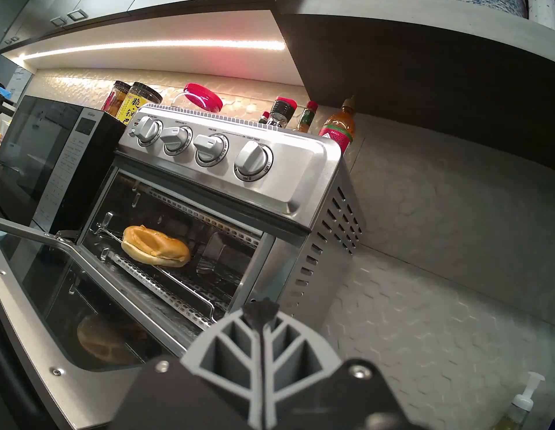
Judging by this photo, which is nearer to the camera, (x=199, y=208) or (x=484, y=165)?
(x=199, y=208)

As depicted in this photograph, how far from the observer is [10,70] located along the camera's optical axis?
5.761 ft

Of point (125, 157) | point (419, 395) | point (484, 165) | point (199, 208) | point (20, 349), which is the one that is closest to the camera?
point (20, 349)

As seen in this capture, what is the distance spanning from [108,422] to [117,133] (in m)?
0.498

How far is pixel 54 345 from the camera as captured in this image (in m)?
0.173

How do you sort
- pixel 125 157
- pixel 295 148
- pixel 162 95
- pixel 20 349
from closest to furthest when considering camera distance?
pixel 20 349, pixel 295 148, pixel 125 157, pixel 162 95

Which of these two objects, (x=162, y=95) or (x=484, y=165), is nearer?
(x=484, y=165)

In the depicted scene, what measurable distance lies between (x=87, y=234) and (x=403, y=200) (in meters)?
0.648

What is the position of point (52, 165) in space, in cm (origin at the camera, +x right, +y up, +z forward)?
(-44.8, 10.4, 50.0)

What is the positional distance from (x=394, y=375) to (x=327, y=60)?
0.671 m

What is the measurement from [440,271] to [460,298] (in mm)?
68

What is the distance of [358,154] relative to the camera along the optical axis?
2.314 feet

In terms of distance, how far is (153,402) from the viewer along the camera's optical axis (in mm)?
59

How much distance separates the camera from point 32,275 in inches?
10.45

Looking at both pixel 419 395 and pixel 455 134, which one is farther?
pixel 455 134

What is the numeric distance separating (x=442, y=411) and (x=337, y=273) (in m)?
0.382

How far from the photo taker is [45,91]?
1.565 m

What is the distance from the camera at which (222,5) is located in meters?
0.543

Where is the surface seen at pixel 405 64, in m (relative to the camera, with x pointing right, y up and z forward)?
(0.234, 0.276, 0.501)

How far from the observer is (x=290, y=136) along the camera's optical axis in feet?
1.093

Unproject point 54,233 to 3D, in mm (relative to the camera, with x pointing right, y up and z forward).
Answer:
(-404, -31, 455)

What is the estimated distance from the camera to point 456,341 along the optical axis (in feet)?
1.724

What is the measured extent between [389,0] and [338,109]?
12.90 inches
